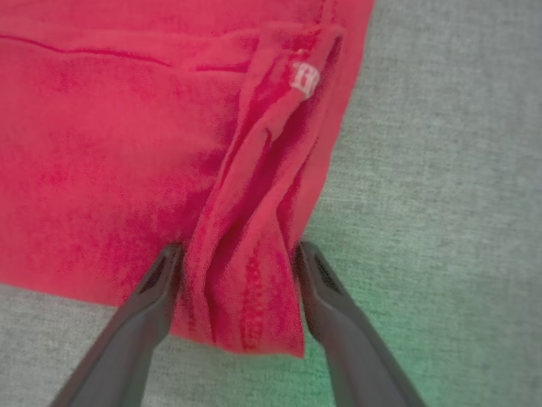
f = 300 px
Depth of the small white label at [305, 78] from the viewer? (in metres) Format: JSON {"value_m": 0.085}
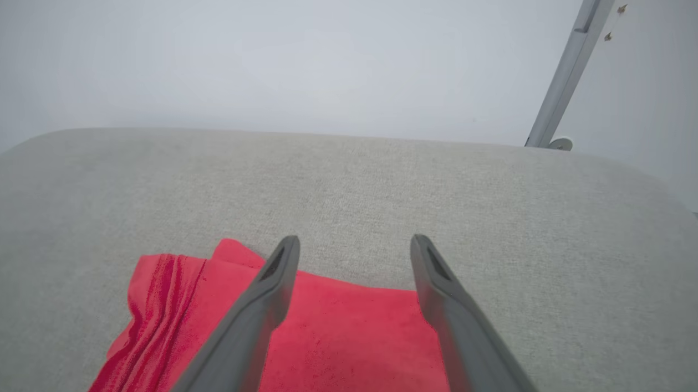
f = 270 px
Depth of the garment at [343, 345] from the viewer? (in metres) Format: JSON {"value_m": 0.168}
